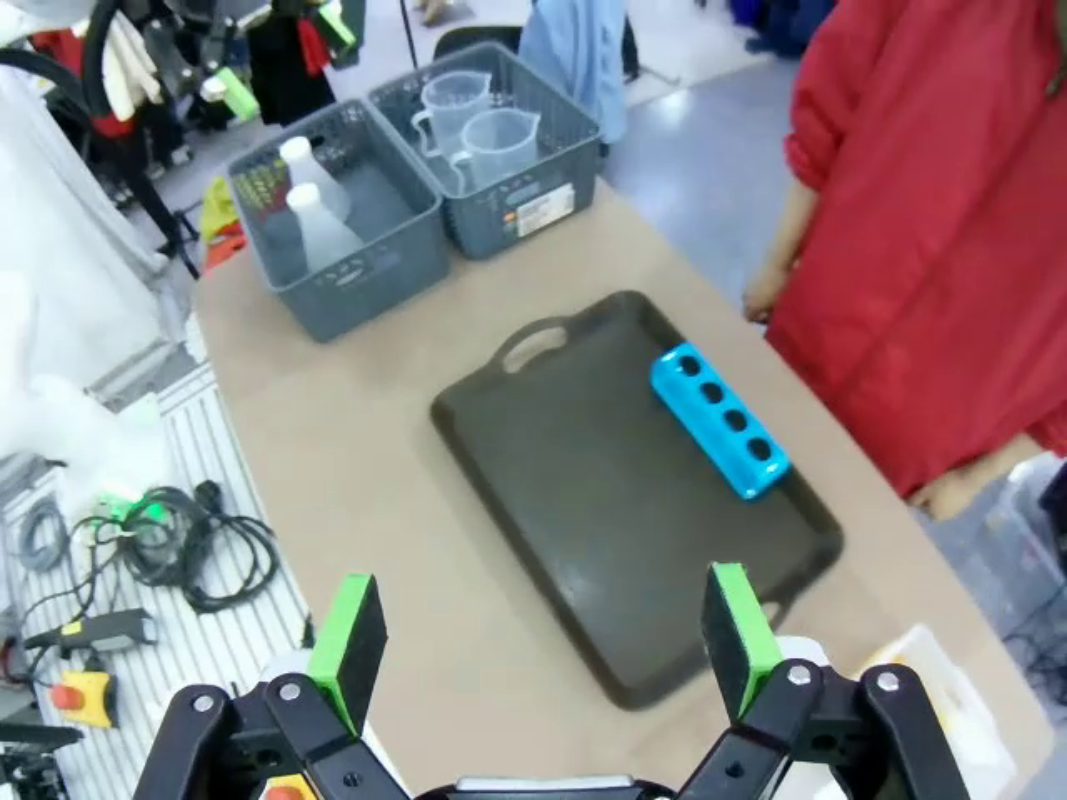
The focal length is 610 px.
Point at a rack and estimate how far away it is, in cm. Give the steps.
Position in the image: (721, 420)
Endpoints: (663, 355), (772, 486)
Span in pixels = √((772 − 663)² + (486 − 355)²) = 170 px
Real span ≈ 17.4 cm
Distance from the camera = focal length × real span / span in pixels = 610 × 17.4 / 170 = 62.4 cm
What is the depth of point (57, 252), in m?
1.322
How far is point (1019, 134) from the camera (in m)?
0.348
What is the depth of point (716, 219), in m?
1.982
